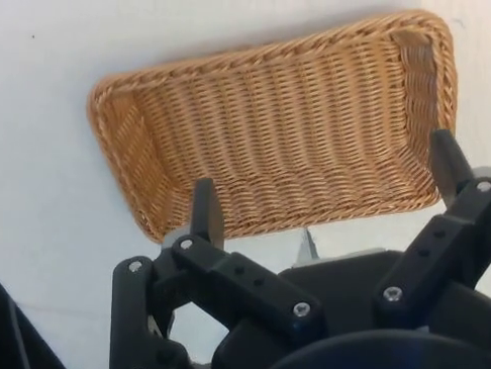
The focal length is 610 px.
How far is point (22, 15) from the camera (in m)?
0.513
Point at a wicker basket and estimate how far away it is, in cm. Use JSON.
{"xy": [309, 128], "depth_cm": 57.7}
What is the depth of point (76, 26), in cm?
52.0
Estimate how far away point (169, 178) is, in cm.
61.6
